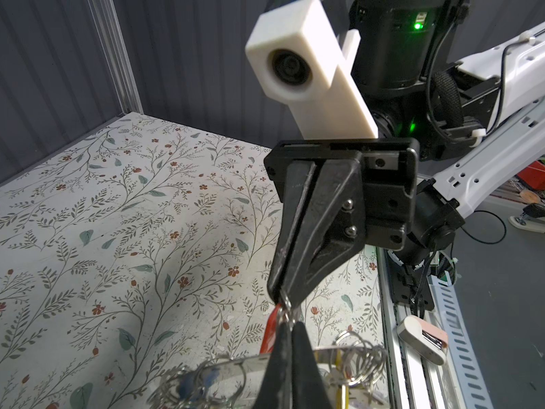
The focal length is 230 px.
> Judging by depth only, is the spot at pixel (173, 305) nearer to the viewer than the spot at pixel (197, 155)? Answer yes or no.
Yes.
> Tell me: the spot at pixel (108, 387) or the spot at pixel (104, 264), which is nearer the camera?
spot at pixel (108, 387)
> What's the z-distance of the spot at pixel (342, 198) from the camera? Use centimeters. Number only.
12.7
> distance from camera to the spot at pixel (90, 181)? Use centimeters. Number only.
48.9
